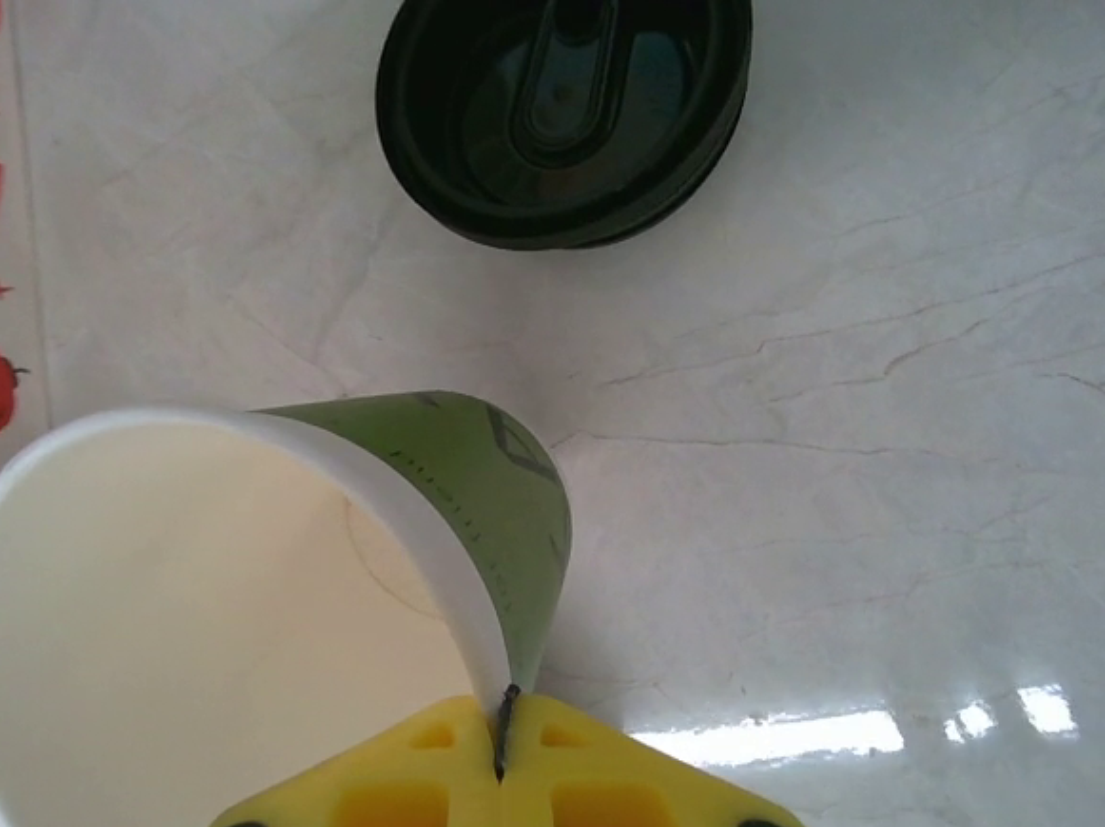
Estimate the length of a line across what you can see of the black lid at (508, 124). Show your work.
True span ≈ 9.0 cm
Opposite edges: (379, 124), (735, 124)
Span in the image = 735 - 379 = 356 px
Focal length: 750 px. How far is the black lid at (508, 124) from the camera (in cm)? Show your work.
Distance = focal length × true span / span in the image = 750 × 9.0 / 356 = 19.0 cm
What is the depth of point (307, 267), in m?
0.260
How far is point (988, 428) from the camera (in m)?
0.205
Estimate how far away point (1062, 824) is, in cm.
21.3
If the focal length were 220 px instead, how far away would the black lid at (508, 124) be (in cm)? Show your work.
Distance = focal length × true span / span in the image = 220 × 9.0 / 356 = 5.6 cm
